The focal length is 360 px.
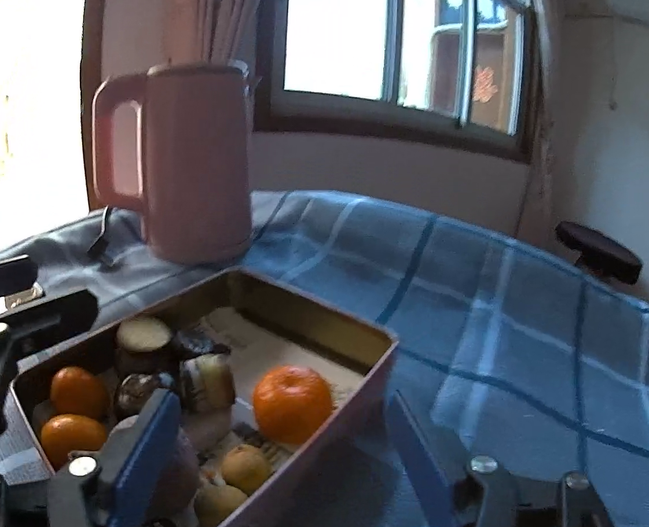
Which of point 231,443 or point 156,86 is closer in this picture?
point 231,443

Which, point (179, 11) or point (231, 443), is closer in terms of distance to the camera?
point (231, 443)

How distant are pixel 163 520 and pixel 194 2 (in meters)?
1.097

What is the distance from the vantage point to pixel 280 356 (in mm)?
257

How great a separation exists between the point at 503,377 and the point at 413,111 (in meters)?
1.489

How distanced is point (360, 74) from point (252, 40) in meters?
0.534

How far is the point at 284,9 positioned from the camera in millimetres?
976

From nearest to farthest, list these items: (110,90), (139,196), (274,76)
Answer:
(110,90) → (139,196) → (274,76)

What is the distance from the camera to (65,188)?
36.85 inches

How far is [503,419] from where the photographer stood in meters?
0.213

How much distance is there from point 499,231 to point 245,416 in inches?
90.52

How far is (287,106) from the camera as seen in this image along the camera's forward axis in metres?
1.177

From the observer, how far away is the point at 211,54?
0.845 m

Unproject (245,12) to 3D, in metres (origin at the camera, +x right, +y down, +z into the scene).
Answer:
(-0.195, -0.732, 0.815)

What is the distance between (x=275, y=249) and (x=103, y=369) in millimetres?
262

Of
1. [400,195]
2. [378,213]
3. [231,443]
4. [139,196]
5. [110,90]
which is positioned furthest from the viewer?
[400,195]

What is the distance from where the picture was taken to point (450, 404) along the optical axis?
0.228 meters

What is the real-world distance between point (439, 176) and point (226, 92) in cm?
148.3

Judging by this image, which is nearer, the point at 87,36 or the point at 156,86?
the point at 156,86

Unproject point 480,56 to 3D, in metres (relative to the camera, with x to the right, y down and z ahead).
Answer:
(0.935, -1.210, 1.661)

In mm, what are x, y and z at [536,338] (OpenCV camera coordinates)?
(217, 68, 308)

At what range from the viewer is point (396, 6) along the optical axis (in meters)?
1.221

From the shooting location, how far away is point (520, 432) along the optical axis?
20.3 cm
